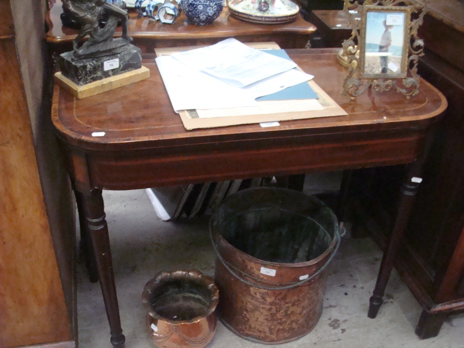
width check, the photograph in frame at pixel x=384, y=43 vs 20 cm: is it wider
no
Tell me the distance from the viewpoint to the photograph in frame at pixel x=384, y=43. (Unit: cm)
168.1 cm
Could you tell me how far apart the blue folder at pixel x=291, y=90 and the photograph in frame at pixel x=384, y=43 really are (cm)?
25.9 cm
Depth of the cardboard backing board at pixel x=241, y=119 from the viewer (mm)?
1544 mm
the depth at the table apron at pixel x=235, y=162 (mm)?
1564 mm
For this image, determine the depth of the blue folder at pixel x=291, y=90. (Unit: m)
1.679 m
